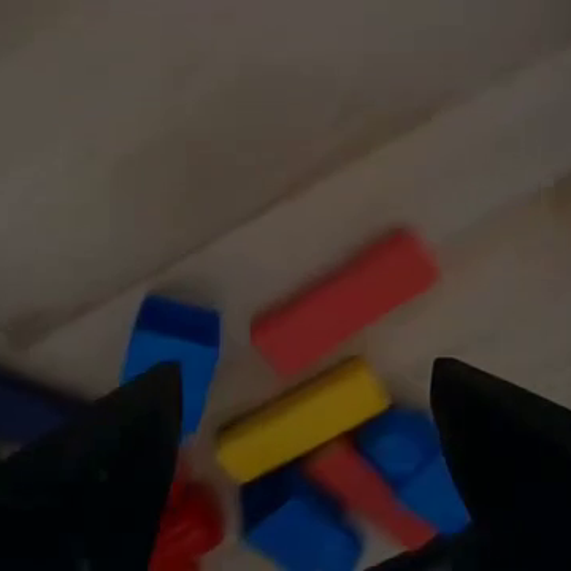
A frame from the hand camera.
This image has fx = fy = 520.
what sideways move puts the gripper in line with the red block at <390, 275>?
Right by 3.9 cm
how far is the blue-and-red block at <397, 438> off the gripper line vertically in the hand cam
Down by 7.9 cm
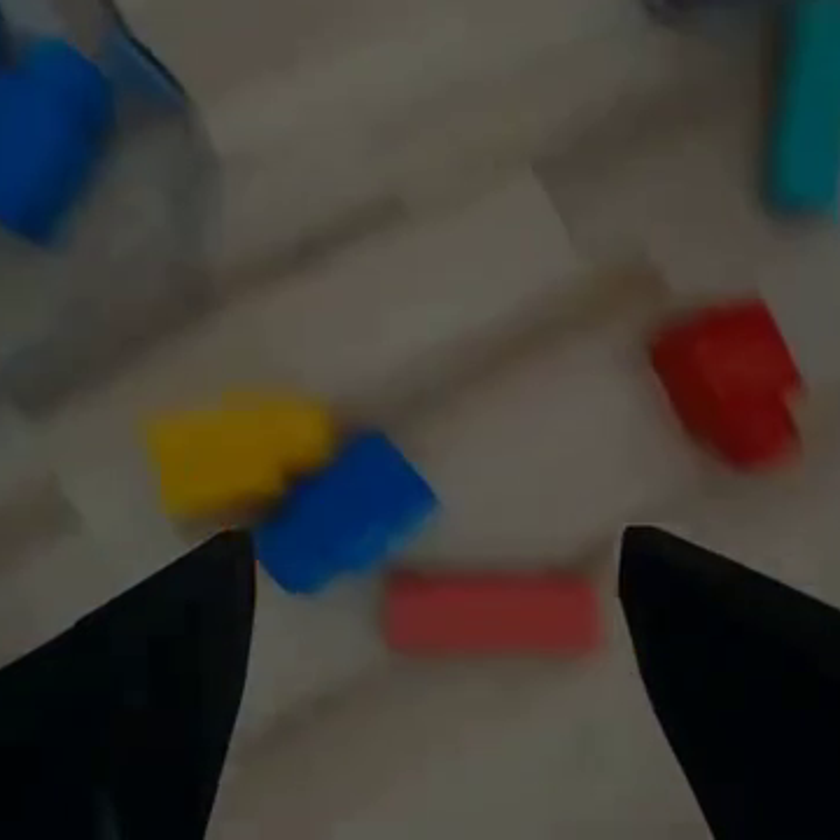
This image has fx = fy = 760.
what sideways move puts the gripper in line with the red block at <456, 614>?
Right by 1.7 cm
how far is the red block at <456, 614> off the gripper line vertically in the hand cam
Down by 9.6 cm
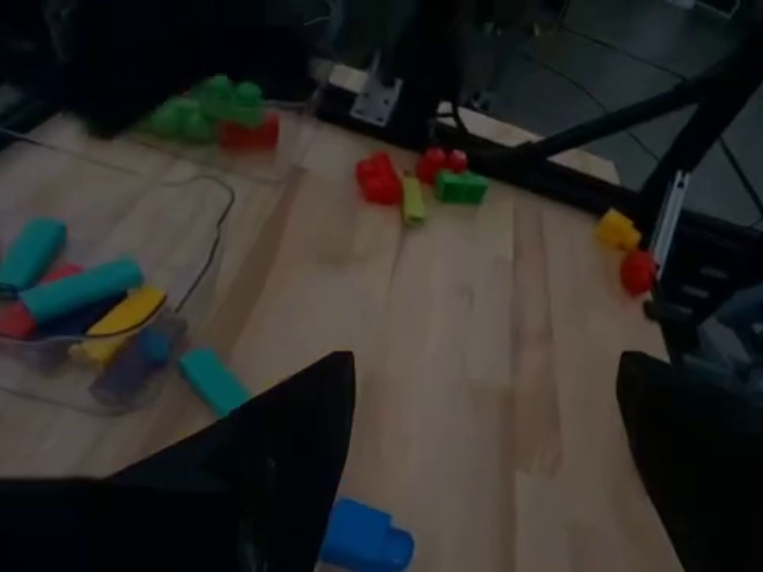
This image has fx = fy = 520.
what sideways move puts the gripper in line with the chunky green block at <35, 247>?
Left by 33.5 cm
